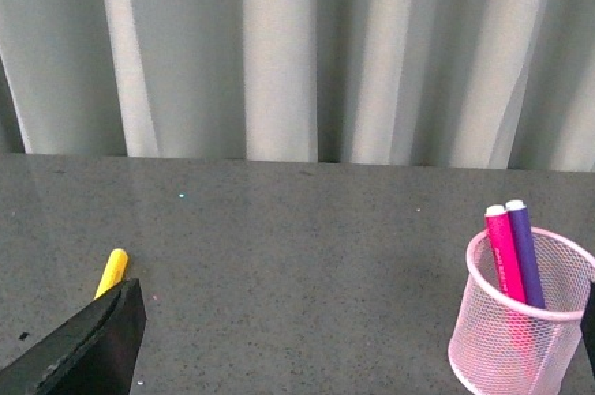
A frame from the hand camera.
Prompt: If the gripper were to line up with the purple pen, would it shift left or right? Tell me briefly.
Response: Right, judging by the image.

Prompt: How far is the yellow marker displaced sideways from the gripper fingers? Tell me briefly.
Response: Approximately 173 mm to the left.

Prompt: With 120 mm more along my pointing direction, would I still be short of the yellow marker? Return a boolean.
Response: true

Prompt: Estimate how far from the lens the purple pen is. Tell me briefly.
Response: Estimated at 338 mm.

